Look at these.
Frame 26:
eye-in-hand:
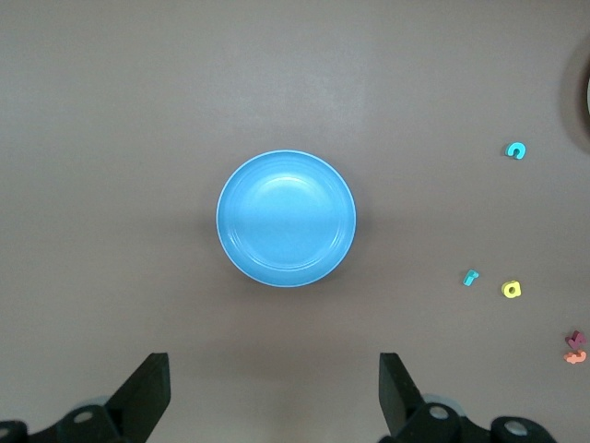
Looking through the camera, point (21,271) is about 546 mm away.
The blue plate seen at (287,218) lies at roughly 524 mm from the camera.
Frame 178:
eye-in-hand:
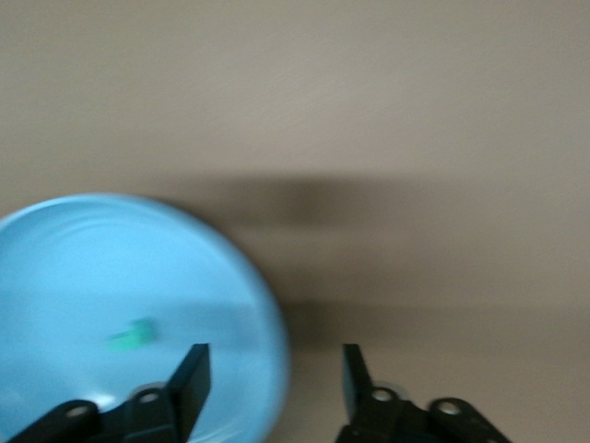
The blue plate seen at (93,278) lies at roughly 214 mm from the camera.
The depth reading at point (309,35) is 185 mm.
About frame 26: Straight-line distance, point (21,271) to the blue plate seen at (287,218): 419 mm.
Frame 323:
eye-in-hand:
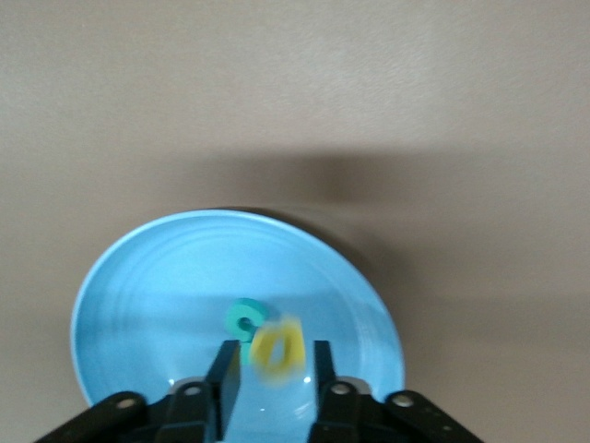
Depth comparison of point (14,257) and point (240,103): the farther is point (14,257).
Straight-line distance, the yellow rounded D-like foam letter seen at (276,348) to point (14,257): 183 mm.
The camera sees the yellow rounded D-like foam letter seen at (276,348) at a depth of 215 mm.
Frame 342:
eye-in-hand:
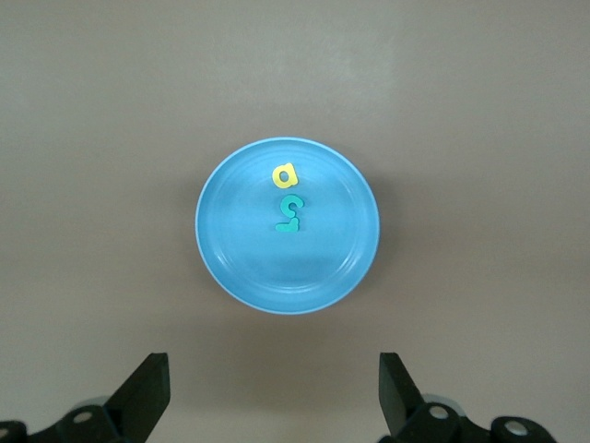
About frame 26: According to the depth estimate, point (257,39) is 480 mm from the camera.
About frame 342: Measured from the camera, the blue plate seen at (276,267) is 413 mm away.
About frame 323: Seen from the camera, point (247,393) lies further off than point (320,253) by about 42 mm.
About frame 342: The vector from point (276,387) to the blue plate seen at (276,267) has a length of 174 mm.
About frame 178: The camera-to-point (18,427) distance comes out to 229 mm.
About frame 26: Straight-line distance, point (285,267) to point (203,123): 238 mm.
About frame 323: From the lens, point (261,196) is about 202 mm away.
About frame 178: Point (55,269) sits 213 mm from the camera.
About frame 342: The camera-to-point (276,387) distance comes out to 469 mm.
